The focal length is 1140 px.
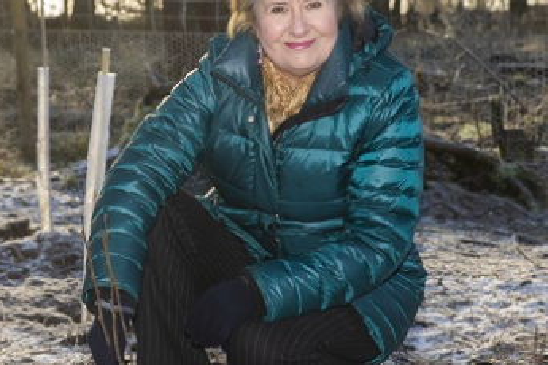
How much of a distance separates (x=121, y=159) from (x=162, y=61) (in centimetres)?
575

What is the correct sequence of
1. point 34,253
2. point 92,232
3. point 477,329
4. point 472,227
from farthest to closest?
point 472,227
point 34,253
point 477,329
point 92,232

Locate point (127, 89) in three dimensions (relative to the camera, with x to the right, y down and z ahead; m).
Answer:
(-1.16, -0.74, 9.08)

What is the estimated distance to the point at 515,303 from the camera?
409cm

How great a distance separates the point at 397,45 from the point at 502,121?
12.3 feet

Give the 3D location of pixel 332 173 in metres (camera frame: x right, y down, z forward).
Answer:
(0.13, -0.02, 2.58)

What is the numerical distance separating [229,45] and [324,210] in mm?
436

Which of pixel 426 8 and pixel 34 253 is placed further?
pixel 426 8

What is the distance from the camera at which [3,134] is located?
788 centimetres

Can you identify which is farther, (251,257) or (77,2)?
(77,2)

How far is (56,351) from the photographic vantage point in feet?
11.5

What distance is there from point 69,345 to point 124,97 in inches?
220

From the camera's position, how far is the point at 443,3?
413 inches

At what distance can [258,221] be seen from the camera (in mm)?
2734

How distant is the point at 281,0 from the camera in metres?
2.58

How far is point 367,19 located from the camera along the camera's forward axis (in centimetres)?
264

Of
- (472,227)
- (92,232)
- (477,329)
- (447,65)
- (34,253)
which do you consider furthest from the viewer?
(447,65)

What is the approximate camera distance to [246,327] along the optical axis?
2.44 meters

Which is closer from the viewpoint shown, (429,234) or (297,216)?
(297,216)

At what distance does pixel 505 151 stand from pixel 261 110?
14.3ft

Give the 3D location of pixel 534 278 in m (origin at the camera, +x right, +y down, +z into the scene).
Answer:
(0.98, 0.37, 4.41)

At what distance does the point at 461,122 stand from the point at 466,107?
373 millimetres

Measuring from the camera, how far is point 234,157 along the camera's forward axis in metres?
2.64
